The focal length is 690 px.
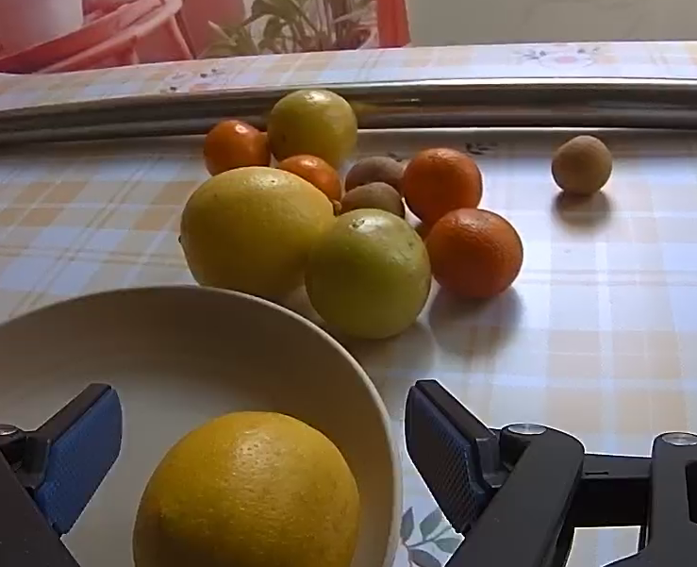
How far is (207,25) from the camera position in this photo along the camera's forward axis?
97.7 centimetres

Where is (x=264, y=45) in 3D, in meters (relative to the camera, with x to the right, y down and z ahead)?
(-0.129, -0.375, 1.068)

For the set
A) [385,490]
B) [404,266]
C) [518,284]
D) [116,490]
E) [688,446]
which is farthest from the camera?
[518,284]

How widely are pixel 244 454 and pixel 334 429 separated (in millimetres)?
66

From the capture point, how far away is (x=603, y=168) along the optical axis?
1.019 feet

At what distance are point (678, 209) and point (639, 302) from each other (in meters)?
0.07

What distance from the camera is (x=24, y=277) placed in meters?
0.33

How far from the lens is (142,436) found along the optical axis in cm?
23.7

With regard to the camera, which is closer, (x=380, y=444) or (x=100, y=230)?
(x=380, y=444)

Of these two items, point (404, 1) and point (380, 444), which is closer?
point (380, 444)

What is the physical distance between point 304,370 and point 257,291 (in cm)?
5.2

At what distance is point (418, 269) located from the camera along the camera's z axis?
0.25 metres

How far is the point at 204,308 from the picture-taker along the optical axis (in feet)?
0.84

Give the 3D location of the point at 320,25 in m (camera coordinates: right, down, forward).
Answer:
(-0.042, -0.430, 1.128)

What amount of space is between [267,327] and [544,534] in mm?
178

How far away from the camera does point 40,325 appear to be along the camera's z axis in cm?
25.9

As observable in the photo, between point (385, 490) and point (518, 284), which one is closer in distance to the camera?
point (385, 490)

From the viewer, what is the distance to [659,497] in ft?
0.25

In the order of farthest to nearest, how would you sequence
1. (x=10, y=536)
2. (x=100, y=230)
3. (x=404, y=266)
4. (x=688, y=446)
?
1. (x=100, y=230)
2. (x=404, y=266)
3. (x=688, y=446)
4. (x=10, y=536)

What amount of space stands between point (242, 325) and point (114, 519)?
82mm

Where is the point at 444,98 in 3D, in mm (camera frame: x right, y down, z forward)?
(54, -100, 376)

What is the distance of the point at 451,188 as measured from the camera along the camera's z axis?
0.30 m

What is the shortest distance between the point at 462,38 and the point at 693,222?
48.51 inches
